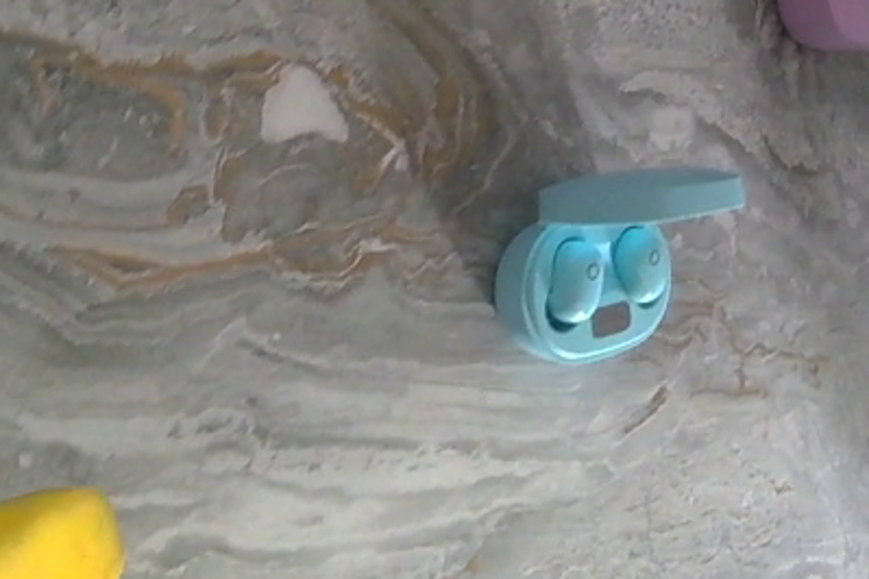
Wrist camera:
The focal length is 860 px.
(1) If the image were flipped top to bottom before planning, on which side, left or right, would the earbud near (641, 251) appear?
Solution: Right.
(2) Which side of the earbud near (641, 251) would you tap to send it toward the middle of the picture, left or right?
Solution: Right.
